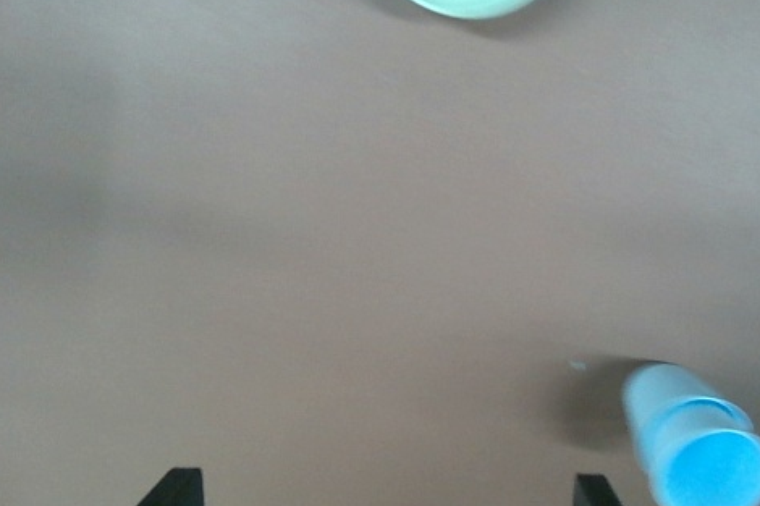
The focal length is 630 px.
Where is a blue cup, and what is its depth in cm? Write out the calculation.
Location: (709, 466)
Endpoints: (648, 474), (738, 408)
Span in the image = sqrt((738 - 648)**2 + (474 - 408)**2) = 112 px
True span ~ 7.7 cm
Distance = focal length * true span / span in the image = 630 * 7.7 / 112 = 43.3 cm
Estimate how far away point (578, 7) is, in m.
0.45
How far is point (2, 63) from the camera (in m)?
0.48
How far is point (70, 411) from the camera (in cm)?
55.6
